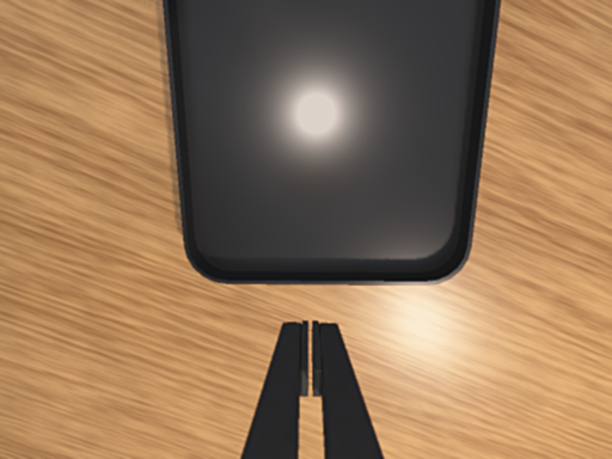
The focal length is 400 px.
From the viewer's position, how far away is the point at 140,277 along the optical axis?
0.992 ft

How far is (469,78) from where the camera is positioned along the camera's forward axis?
0.257 m

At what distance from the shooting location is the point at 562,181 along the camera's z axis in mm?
277

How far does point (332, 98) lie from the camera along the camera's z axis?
0.262 metres

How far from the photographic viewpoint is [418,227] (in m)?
0.285

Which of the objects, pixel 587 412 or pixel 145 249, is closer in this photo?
pixel 145 249

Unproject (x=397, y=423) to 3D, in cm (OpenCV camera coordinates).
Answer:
(7.6, 16.2, 33.5)

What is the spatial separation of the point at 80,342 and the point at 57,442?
0.342 feet

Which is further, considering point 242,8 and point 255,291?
point 255,291

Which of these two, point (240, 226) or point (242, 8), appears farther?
point (240, 226)

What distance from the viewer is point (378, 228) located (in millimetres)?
286

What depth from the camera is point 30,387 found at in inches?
13.02

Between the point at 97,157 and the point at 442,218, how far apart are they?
0.804 ft

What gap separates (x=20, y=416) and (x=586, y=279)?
467 mm

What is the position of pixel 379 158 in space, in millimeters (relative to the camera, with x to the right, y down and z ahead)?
(50, -48, 272)

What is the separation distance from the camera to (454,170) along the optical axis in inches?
10.77
